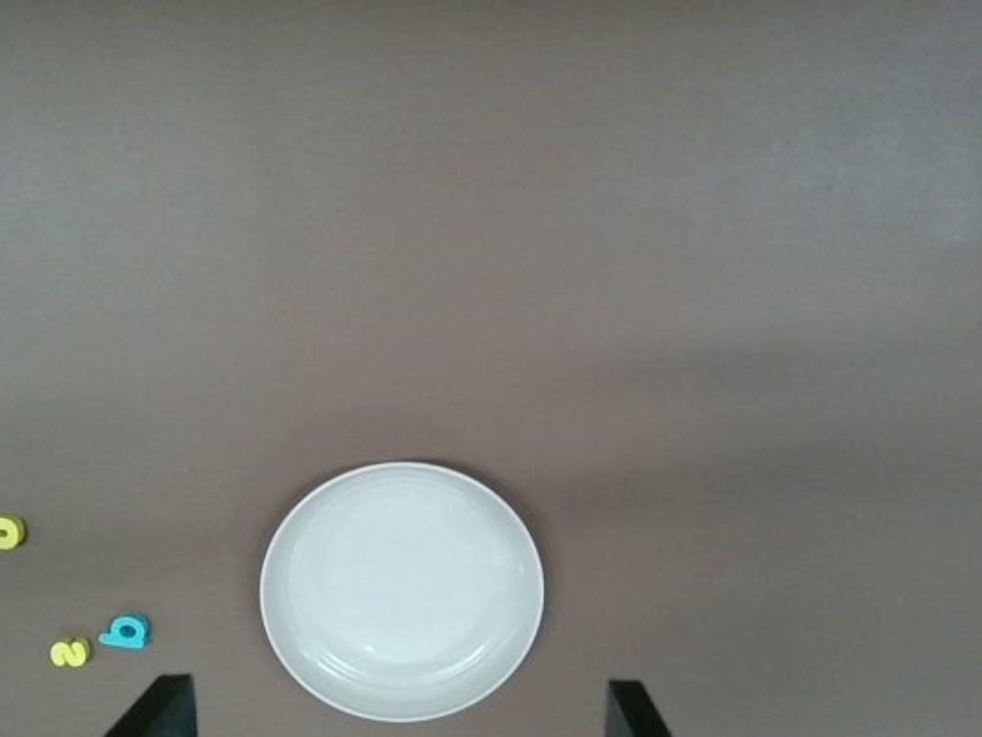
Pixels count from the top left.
The beige plate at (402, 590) lies roughly three hundred fifty-five millimetres from the fingertips.
